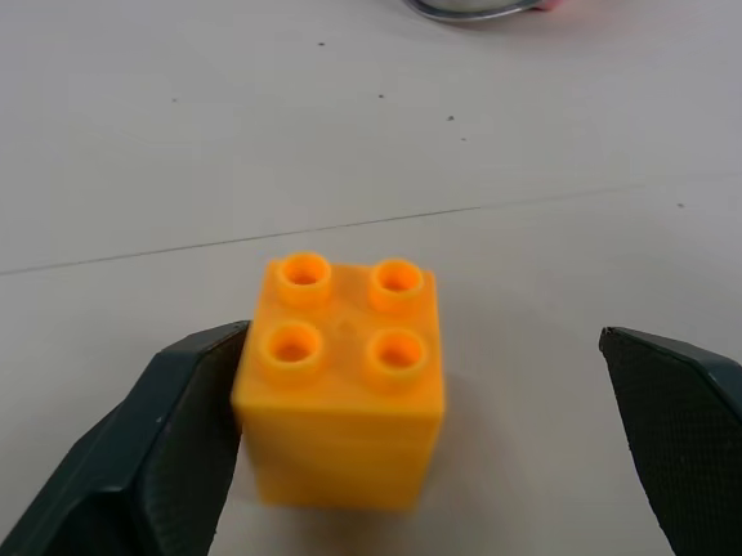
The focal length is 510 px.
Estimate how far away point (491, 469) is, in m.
0.107
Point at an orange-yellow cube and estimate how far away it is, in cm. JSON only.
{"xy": [340, 385], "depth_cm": 8.1}
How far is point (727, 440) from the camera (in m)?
0.065
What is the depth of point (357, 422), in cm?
8.1
